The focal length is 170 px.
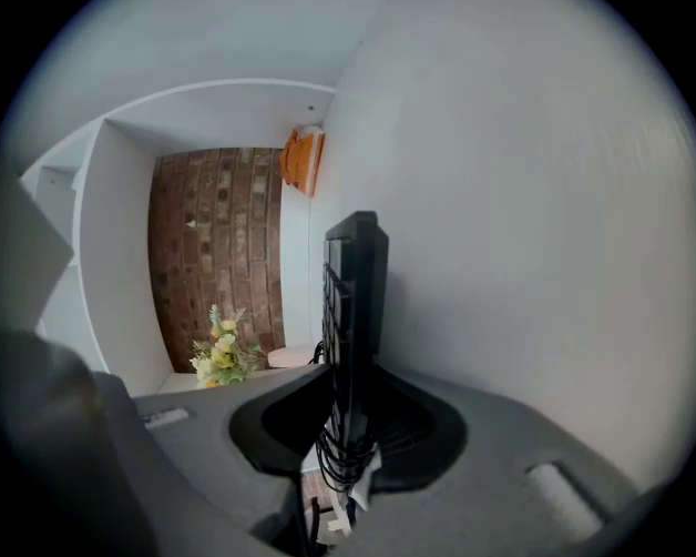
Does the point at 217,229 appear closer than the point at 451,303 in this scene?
No

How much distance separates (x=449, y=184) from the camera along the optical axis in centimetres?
6.8

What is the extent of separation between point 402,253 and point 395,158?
7.1 cm

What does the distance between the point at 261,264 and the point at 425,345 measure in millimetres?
548

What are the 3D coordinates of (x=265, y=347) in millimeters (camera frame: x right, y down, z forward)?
(-304, 254, 553)

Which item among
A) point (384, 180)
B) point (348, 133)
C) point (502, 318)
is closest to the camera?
point (502, 318)

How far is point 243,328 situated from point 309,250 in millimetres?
377

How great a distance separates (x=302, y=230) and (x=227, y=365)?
38.0 cm

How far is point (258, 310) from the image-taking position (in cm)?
53.1

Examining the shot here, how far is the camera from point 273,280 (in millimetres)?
536

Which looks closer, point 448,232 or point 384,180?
point 448,232

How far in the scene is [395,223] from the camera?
4.34 inches

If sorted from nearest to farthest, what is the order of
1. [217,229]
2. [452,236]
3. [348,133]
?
1. [452,236]
2. [348,133]
3. [217,229]

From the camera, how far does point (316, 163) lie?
312 mm

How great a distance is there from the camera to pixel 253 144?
36.7 cm

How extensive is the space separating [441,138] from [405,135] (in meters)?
0.04

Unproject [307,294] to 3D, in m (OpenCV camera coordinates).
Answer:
(-0.118, 0.047, 0.480)

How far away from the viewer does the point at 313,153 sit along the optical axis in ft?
0.97

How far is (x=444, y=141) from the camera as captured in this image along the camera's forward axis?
0.07 m

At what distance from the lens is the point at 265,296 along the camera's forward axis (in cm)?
53.4

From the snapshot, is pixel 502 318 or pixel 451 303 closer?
pixel 502 318

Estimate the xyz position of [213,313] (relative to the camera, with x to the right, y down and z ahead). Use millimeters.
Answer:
(-320, 82, 332)

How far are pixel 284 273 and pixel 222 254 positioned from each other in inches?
9.19
